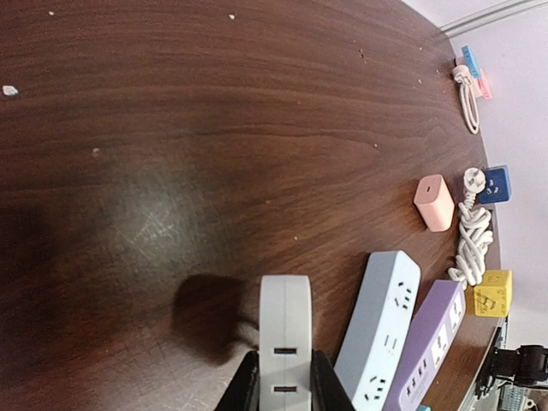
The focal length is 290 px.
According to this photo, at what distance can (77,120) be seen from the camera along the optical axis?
0.103 meters

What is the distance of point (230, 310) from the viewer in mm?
141

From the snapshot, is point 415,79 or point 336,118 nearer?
point 336,118

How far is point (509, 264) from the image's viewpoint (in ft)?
1.903

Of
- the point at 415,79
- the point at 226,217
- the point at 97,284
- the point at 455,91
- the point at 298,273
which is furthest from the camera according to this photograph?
the point at 455,91

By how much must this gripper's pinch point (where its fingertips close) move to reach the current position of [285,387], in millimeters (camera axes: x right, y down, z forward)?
(0, 0, -15)

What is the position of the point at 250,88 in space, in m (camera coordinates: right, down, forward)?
(-0.018, -0.075, 0.162)

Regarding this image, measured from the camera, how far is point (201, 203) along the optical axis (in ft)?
0.452

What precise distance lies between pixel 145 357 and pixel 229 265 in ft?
0.205

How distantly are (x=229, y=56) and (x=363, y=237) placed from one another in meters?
0.158

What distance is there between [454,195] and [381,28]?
0.790 feet

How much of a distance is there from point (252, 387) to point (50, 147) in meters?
0.122

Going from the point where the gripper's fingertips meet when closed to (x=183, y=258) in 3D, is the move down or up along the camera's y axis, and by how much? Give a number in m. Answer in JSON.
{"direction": "up", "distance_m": 0.032}

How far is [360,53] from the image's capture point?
24.4 centimetres

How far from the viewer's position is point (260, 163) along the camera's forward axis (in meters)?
0.162

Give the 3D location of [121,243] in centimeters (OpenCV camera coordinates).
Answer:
(-7.0, 1.3, 11.2)

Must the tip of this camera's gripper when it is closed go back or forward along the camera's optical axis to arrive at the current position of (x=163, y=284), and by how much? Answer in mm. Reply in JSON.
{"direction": "forward", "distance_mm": 29}

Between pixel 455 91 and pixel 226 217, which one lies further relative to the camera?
pixel 455 91

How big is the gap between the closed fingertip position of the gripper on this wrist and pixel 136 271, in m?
0.074

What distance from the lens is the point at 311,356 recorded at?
0.267 ft

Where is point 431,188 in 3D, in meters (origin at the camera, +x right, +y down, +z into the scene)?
(0.150, -0.025, 0.263)

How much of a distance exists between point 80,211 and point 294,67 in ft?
0.536

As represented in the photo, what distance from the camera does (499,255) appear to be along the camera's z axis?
553 millimetres

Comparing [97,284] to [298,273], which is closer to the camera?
[97,284]

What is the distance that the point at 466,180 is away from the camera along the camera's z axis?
1.098 ft

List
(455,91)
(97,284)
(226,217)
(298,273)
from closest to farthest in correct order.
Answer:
(97,284) < (226,217) < (298,273) < (455,91)

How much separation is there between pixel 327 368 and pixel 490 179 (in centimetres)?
50.6
